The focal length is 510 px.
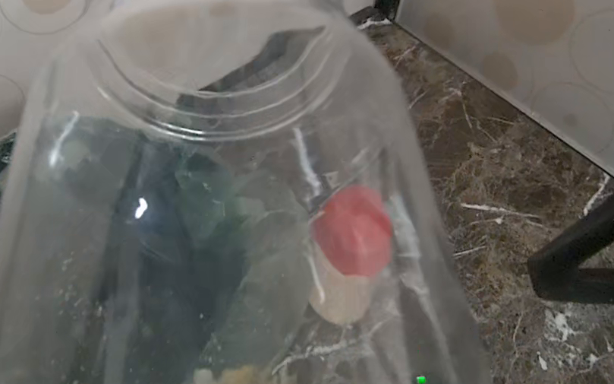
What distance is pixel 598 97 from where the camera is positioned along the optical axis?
734mm

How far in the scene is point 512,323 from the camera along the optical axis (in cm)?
57.4

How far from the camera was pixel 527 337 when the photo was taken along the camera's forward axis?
569 mm

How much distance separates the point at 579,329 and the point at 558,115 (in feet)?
1.046

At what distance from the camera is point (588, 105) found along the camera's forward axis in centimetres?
74.8

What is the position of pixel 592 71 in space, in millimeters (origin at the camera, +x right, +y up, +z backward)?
(361, 153, -719)

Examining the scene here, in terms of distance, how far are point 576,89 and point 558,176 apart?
0.455ft

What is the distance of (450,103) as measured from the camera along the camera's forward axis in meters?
0.738

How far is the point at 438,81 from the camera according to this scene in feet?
2.491

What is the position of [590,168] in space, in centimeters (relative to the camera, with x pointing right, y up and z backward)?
(34.0, 3.5, -70.1)

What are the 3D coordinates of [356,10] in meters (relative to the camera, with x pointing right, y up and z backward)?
(0.081, 0.294, -0.869)

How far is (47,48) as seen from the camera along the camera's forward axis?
0.515 m

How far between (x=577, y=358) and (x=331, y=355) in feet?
1.887

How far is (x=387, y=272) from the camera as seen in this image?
0.066 metres

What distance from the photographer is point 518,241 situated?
62.9 centimetres
